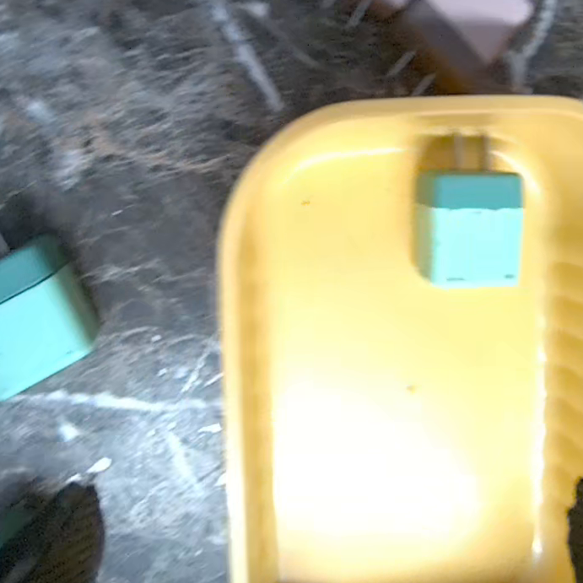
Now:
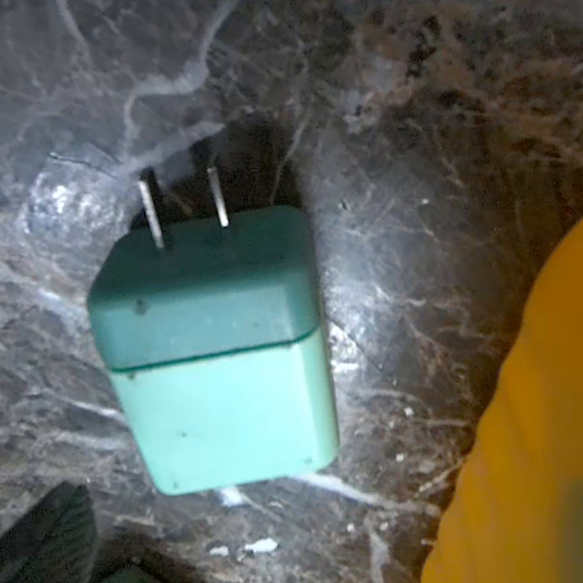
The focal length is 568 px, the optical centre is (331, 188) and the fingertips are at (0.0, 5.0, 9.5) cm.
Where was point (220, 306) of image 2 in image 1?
out of view
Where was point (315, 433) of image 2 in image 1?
[70, 333]
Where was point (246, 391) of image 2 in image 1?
[25, 317]
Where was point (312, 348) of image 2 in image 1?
[48, 285]
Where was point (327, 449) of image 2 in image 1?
[81, 343]
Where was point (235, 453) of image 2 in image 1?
[30, 359]
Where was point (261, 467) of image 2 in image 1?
[48, 365]
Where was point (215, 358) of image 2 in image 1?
[4, 303]
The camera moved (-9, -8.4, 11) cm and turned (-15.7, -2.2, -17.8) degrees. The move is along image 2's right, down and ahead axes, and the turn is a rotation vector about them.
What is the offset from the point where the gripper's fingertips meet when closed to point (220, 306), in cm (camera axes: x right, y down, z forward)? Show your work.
In image 1: out of view, so can't triangulate
Estimated depth ≈ 9.6 cm
Right of the camera = (x - centre x) · depth / focal length = (220 - 331) · 9.6 / 568 = -1.9 cm
Down from the camera = (y - centre y) · depth / focal length = (306 - 188) · 9.6 / 568 = 2.0 cm
From the fingertips = (right, down, depth) - fingertips = (-1.9, 2.0, 9.6) - (0.0, 5.0, 9.5) = (-1.9, -3.0, 0.1) cm
Between the fingers? no
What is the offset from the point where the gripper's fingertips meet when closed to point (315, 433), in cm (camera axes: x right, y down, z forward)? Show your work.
In image 1: (70, 333)
Lens distortion: small
Corrected for the turn = (70, 333) rotated by (15.7, 2.2, 17.8) degrees = (92, 96)
Shift in y = 96 - 433 = -337 px
Pixels from centre = 96 - 188 = -92 px
Depth = (focal length · move down - pixels from centre · move ahead) / shift = (568 · (-8.4) - (-92) · 11) / (-337) = (-4771.2 - (-1012)) / (-337) = -3759.2 / (-337) = 11.2 cm
Right of the camera ≈ -0.3 cm
Down from the camera ≈ 4.5 cm
From the fingertips = (right, down, depth) - fingertips = (-0.3, 4.5, 11.2) - (0.0, 5.0, 9.5) = (-0.3, -0.5, 1.7) cm
Between the fingers? no
